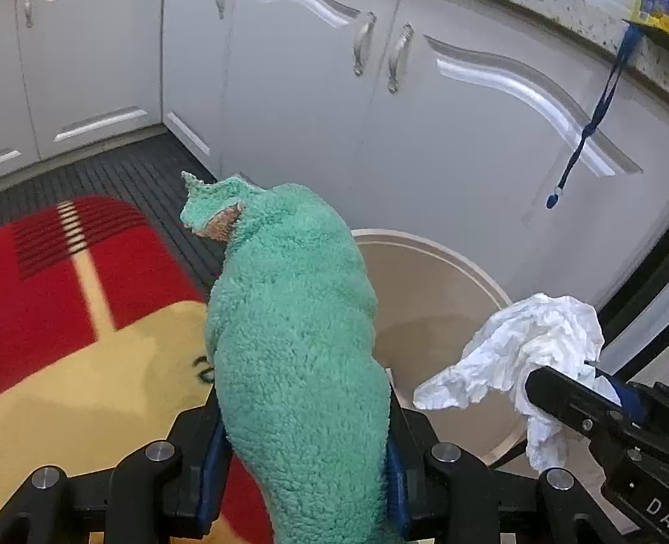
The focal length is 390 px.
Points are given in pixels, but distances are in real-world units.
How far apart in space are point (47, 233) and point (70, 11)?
102.7 centimetres

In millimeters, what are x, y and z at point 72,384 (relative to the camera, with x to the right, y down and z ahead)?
(-138, 59, 167)

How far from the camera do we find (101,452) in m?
0.15

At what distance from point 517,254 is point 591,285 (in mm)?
111

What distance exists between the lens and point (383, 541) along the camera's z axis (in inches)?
2.77

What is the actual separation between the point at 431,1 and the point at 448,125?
17.3cm

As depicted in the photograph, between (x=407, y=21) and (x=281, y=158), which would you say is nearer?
(x=407, y=21)

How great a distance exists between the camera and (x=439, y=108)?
480 mm

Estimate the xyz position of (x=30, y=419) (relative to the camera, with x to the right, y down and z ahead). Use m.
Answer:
(-0.157, 0.076, 0.146)

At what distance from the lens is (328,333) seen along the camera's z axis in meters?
0.08

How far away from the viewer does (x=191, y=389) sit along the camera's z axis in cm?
18.6

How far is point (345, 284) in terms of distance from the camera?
0.315ft

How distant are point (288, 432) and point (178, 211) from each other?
105.7cm

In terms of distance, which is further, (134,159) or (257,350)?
(134,159)

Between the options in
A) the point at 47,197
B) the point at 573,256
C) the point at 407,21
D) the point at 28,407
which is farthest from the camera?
the point at 47,197

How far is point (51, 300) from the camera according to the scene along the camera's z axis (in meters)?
0.20

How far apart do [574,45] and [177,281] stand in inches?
17.59

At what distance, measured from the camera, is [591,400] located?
12.9cm

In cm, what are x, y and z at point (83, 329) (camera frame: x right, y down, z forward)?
(-14.5, 3.2, 19.1)

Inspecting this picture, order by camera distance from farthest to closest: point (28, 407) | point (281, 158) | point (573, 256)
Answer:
point (281, 158), point (573, 256), point (28, 407)

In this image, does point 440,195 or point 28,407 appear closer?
point 28,407

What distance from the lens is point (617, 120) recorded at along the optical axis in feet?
1.02

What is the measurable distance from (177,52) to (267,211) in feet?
3.82
